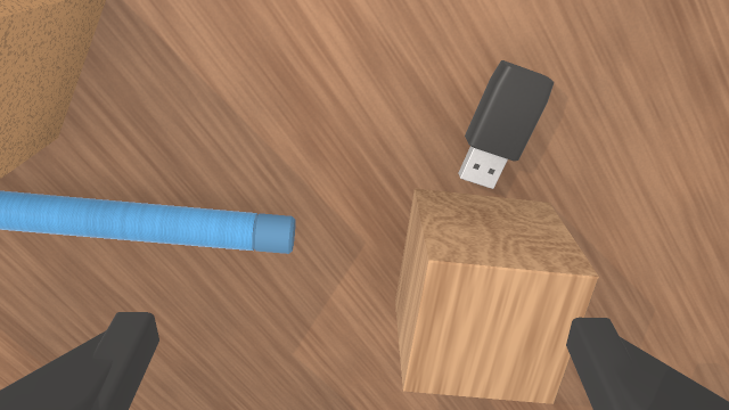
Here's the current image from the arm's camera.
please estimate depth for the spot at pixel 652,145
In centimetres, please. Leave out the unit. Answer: 19.0
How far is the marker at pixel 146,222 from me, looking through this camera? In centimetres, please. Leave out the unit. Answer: 18.8
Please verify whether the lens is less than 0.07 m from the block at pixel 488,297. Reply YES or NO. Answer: NO.
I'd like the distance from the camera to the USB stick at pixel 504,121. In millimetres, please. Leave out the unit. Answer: 175
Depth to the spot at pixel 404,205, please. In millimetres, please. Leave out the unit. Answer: 199
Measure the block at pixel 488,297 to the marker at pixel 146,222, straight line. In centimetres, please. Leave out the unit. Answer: 11.2
